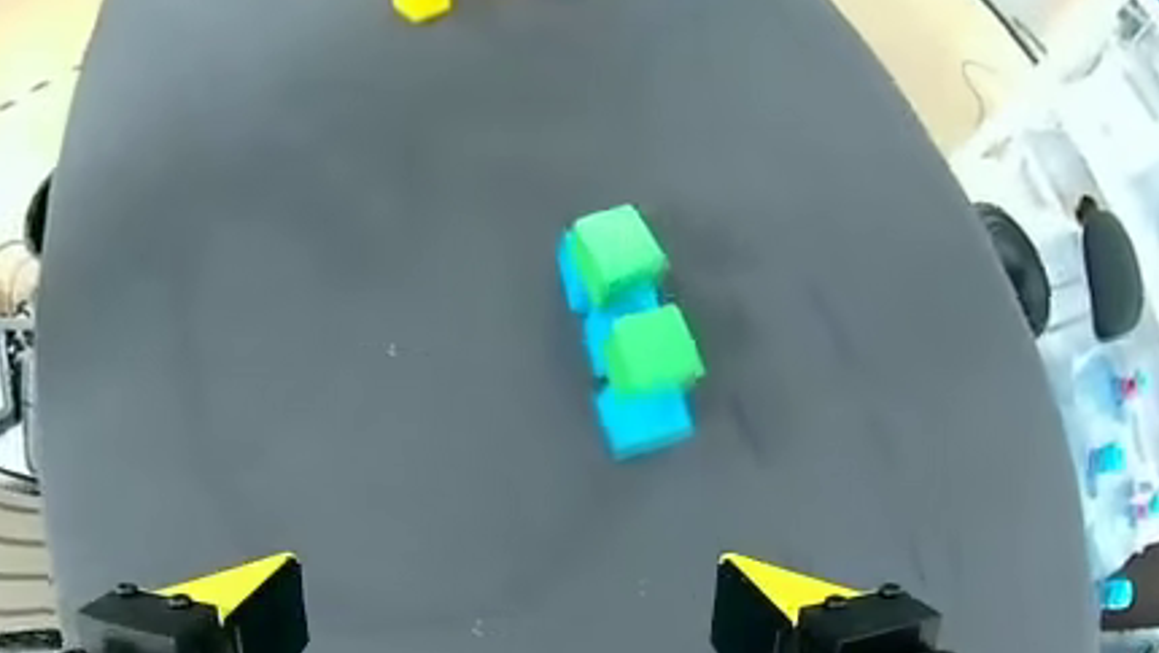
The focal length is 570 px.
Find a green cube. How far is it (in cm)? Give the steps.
Pixel: (653, 354)
Edges: (643, 310), (659, 389)
Apparent size = √((659 - 643)² + (389 - 310)²) = 81 px
Actual size ≈ 3.2 cm
Distance = focal length × actual size / apparent size = 570 × 3.2 / 81 = 22.5 cm
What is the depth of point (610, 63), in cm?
34.5
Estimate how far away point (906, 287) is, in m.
0.313
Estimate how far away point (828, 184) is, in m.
0.331
